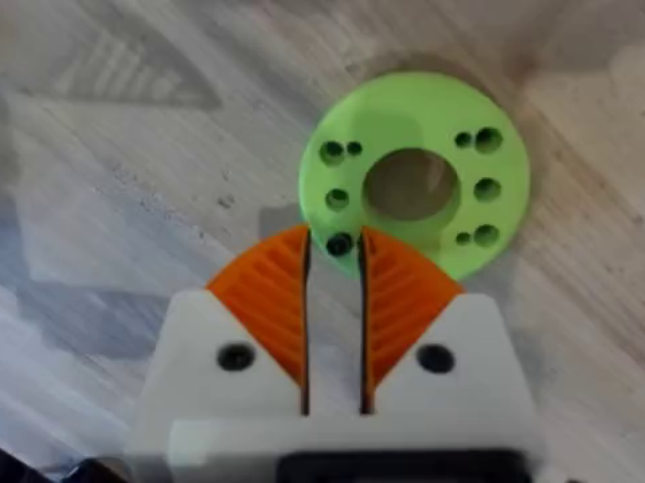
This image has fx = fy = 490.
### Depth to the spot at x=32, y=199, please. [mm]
About 236 mm.

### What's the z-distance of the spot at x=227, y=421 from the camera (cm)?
About 11.9 cm.

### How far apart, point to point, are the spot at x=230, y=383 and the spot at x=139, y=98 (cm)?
About 13.9 cm.

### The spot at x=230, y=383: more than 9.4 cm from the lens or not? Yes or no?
Yes.

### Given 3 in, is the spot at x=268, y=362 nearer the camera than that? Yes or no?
No.

